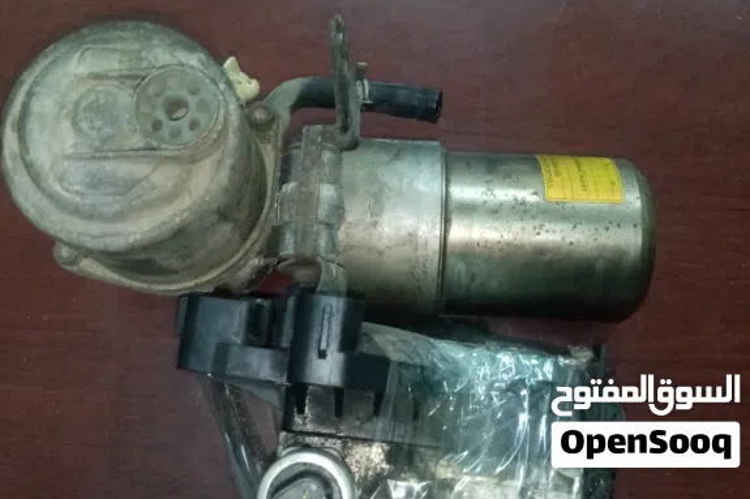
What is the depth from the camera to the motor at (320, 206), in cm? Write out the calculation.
Opposite edges: (0, 132), (649, 185)
Actual size parallel to the image plane ≈ 26.3 cm
Size in the image = √((649 - 0)² + (185 - 132)²) = 651 px
Focal length ≈ 840 px
Depth = focal length · actual size / size in the image = 840 · 26.3 / 651 = 33.9 cm
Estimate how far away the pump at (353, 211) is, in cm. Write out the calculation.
Opposite edges: (3, 137), (648, 188)
Actual size parallel to the image plane ≈ 26.1 cm
Size in the image = √((648 - 3)² + (188 - 137)²) = 647 px
Depth = focal length · actual size / size in the image = 840 · 26.1 / 647 = 33.9 cm
